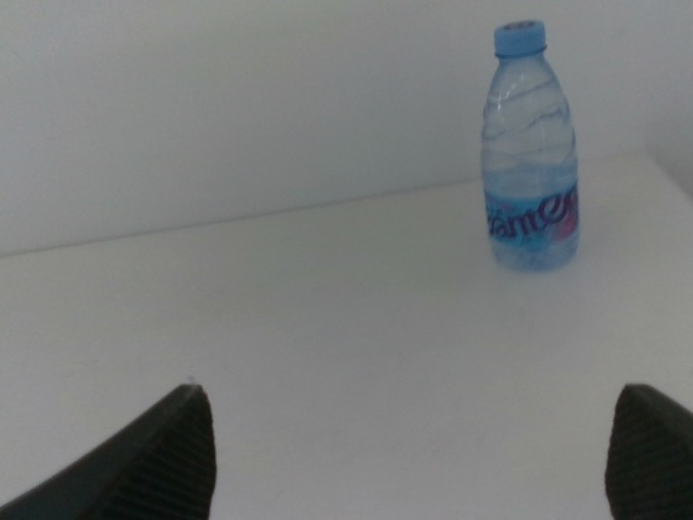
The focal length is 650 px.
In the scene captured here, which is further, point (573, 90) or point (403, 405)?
point (573, 90)

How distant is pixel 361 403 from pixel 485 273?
15.5 cm

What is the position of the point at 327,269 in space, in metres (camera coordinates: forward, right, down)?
(0.530, -0.016, 0.008)

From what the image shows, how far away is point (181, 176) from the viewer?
63.1cm

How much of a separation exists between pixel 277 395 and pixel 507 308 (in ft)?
0.53

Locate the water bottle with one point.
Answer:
(534, 161)

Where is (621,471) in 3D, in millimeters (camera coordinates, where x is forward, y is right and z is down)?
(111, 47, 36)

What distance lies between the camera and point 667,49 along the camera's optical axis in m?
0.56

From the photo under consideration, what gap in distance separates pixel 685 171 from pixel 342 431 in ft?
1.45

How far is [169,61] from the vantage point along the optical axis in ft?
1.90

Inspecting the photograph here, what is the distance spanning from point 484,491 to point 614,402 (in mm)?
90

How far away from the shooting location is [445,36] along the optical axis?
1.833ft

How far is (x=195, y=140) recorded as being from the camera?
24.13 inches

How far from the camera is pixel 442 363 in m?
0.40

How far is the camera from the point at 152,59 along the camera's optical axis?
1.895 feet

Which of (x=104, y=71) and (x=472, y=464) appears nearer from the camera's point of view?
(x=472, y=464)

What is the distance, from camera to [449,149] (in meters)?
0.61
